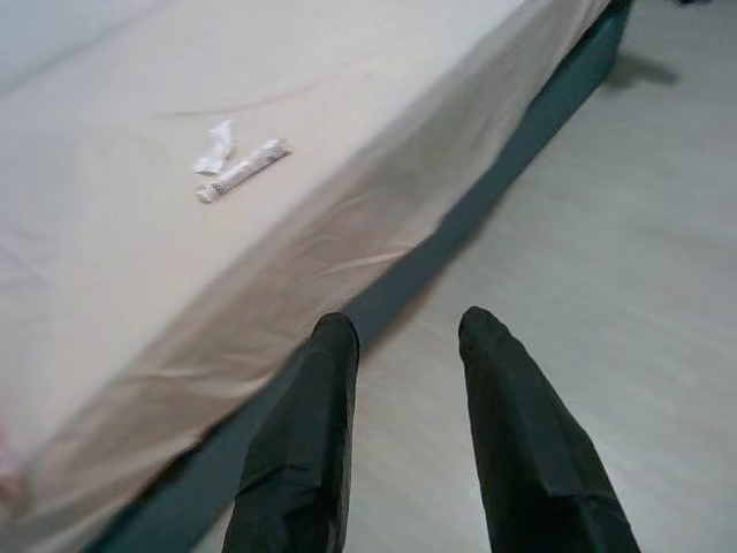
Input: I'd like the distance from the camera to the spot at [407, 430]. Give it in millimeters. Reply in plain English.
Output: The spot at [407, 430] sits 833 millimeters from the camera.
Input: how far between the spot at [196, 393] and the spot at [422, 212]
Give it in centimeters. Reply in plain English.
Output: The actual distance between the spot at [196, 393] and the spot at [422, 212] is close to 46.4 centimeters.
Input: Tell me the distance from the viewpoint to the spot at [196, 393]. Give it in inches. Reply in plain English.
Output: The z-distance from the camera to the spot at [196, 393] is 24.6 inches.
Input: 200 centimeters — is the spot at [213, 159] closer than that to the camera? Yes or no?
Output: Yes
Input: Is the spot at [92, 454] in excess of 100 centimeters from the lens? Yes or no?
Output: No
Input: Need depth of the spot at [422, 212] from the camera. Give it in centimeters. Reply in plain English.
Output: The z-distance from the camera to the spot at [422, 212] is 82.5 centimeters.
